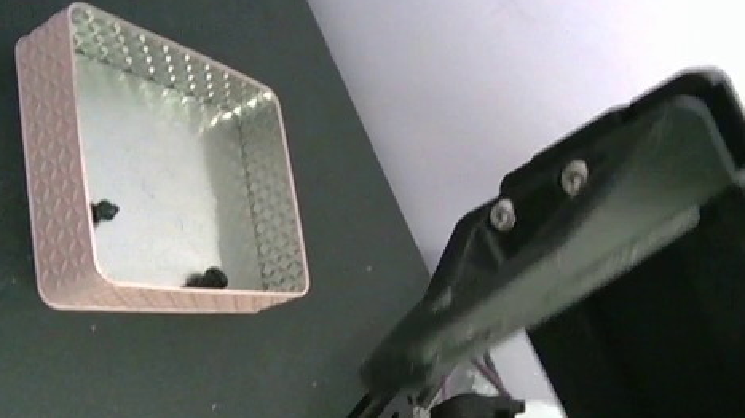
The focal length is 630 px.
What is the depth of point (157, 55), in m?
0.420
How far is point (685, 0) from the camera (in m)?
0.608
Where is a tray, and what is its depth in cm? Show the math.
Position in the image: (158, 168)
Opposite edges: (149, 32), (175, 311)
Span in pixels = sqrt((175 - 149)^2 + (311 - 32)^2) = 280 px
Actual span ≈ 18.2 cm
Depth = focal length * actual span / span in pixels = 630 * 18.2 / 280 = 41.0 cm
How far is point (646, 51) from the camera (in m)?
0.637
